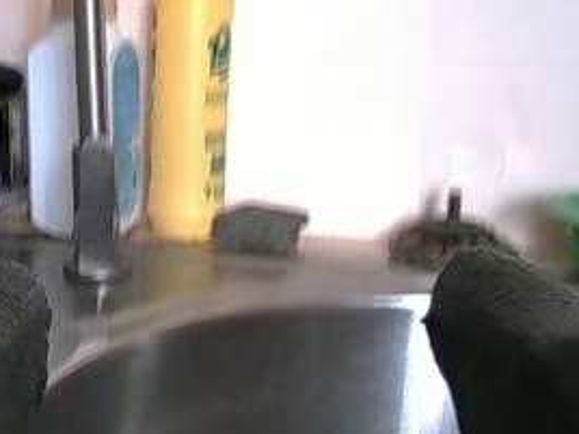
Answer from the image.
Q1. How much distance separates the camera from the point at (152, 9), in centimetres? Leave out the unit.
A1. 56.0

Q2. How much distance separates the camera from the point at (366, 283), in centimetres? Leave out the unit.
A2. 50.5

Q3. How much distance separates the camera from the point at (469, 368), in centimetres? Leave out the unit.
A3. 9.2

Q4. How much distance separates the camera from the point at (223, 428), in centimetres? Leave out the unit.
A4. 43.7

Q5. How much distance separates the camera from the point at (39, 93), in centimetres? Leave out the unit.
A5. 52.2

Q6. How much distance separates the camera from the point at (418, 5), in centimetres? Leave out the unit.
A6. 55.9

